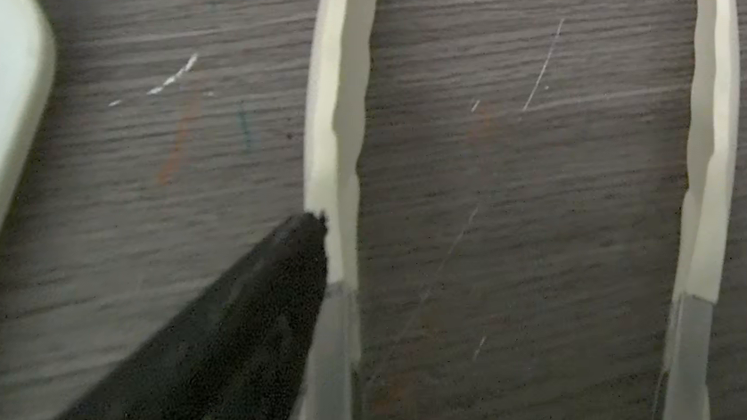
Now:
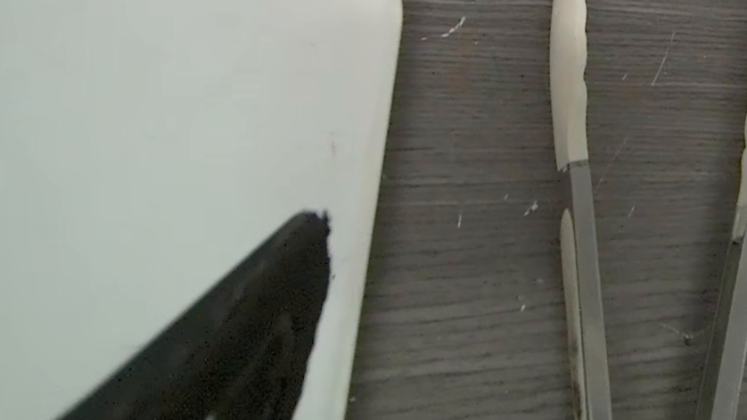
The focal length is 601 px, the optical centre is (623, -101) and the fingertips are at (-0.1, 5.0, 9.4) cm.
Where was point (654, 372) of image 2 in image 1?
out of view
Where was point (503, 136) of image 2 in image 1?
[241, 249]
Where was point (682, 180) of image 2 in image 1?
[577, 267]
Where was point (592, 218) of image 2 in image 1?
[348, 386]
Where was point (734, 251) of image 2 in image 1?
[663, 390]
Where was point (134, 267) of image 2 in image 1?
out of view
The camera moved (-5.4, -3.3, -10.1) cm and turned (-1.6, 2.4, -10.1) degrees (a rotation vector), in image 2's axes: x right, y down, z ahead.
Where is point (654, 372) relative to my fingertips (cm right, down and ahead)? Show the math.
Same point in image 1: out of view, so can't triangulate
Depth ≈ 20.6 cm
Right of the camera ≈ 1.1 cm
Down from the camera ≈ 15.2 cm
From the fingertips = (right, down, depth) - fingertips = (1.1, 15.2, 20.6) - (-0.1, 5.0, 9.4) = (1.2, 10.2, 11.2) cm
Between the fingers? no
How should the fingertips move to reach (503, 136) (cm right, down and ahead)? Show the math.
Same point in image 1: (241, 249)
Lens distortion: small
Without the rotation = (241, 249) rotated by (1.6, -2.4, 10.1) degrees = (155, 162)
Shift in x = 155 - 503 = -348 px
Pixels from centre = 155 - 623 = -468 px
Depth = (focal length · move right - pixels from centre · move ahead) / shift = (601 · (-5.4) - (-468) · (-10.1)) / (-348) = (-3245.4 - 4726.8) / (-348) = -7972.2 / (-348) = 22.9 cm
Right of the camera ≈ -4.5 cm
Down from the camera ≈ 8.5 cm
From the fingertips = (right, down, depth) - fingertips = (-4.5, 8.5, 22.9) - (-0.1, 5.0, 9.4) = (-4.4, 3.5, 13.5) cm
Between the fingers? no
